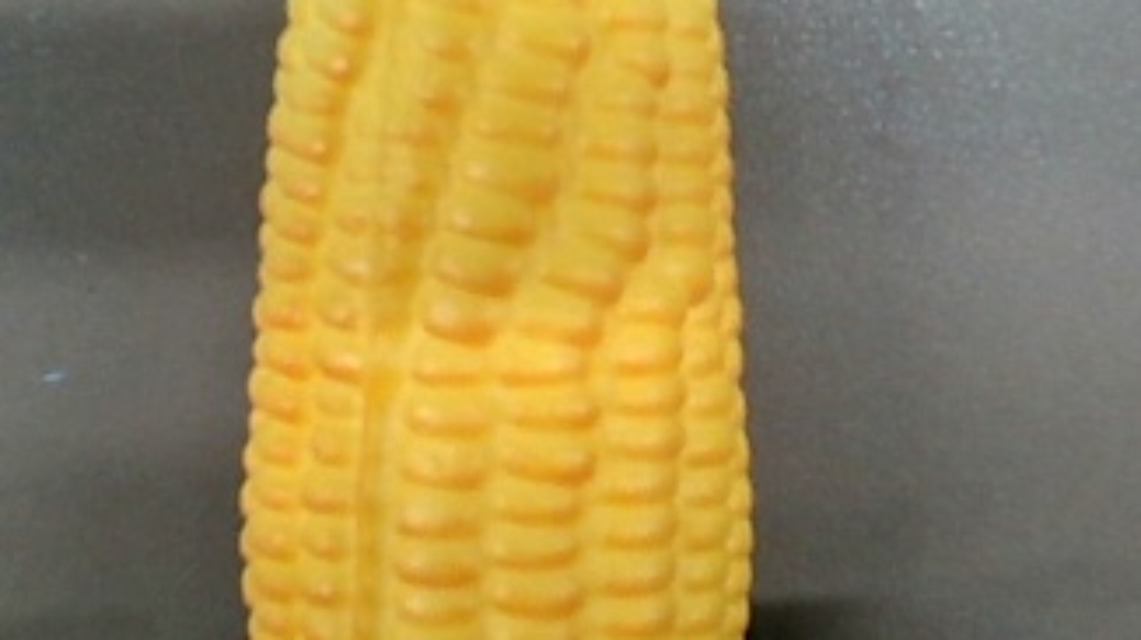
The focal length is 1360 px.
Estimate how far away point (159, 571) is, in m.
0.148
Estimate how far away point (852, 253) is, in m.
0.146
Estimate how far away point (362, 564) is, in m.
0.118
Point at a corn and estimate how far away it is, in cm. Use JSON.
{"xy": [495, 494], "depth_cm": 11.8}
